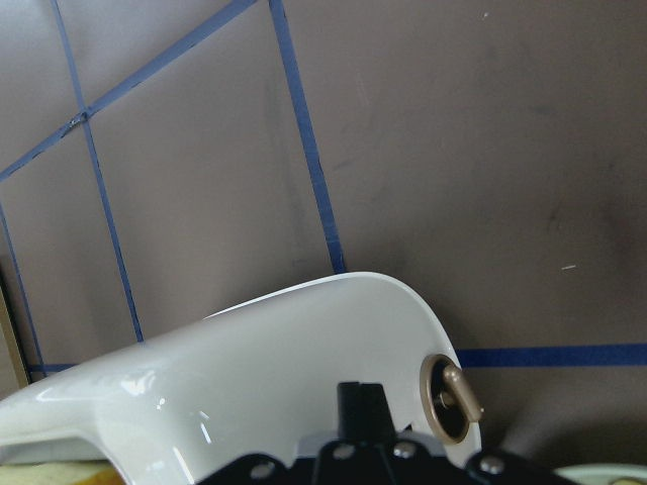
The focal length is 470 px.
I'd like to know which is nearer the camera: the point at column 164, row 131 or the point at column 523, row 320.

the point at column 523, row 320

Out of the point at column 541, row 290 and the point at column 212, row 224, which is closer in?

the point at column 541, row 290

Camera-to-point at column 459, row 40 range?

~225mm

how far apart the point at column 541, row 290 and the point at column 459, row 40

~126mm

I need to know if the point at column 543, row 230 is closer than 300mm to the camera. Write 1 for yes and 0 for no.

1

